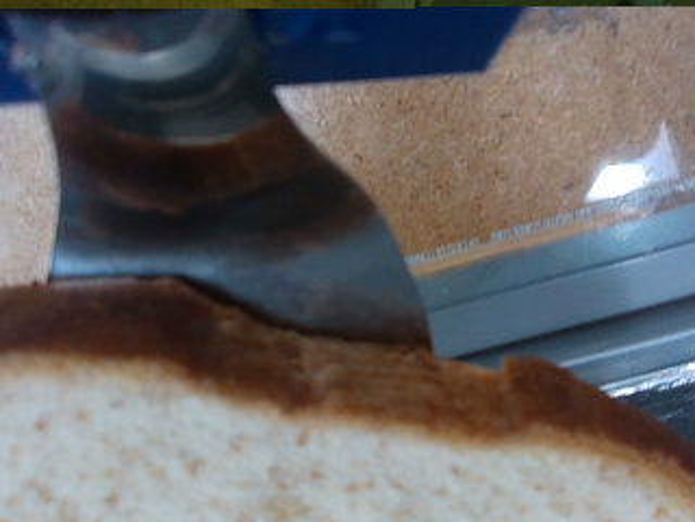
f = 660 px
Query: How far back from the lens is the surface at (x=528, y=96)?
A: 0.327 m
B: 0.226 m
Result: B
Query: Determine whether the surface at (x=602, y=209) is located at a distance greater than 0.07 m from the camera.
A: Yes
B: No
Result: A
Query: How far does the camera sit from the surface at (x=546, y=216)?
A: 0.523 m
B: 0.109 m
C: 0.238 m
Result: C
